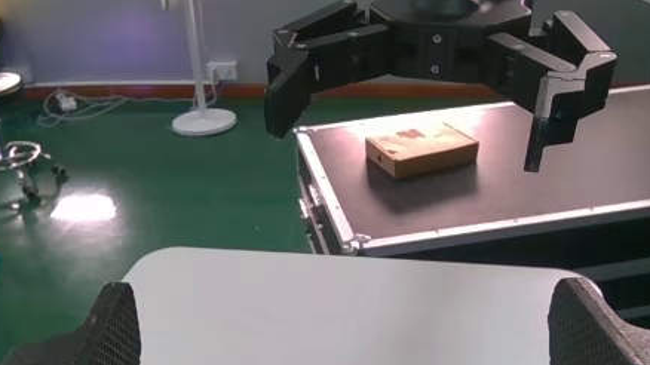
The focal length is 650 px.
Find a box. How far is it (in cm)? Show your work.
Location: (411, 152)
Edge pixels: (368, 157), (477, 142)
Apparent size = √((477 - 368)² + (157 - 142)²) = 110 px
True size ≈ 26.3 cm
Depth = focal length × true size / apparent size = 650 × 26.3 / 110 = 155.4 cm
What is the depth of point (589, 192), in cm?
143.9
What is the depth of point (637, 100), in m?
1.917
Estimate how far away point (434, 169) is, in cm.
155.2
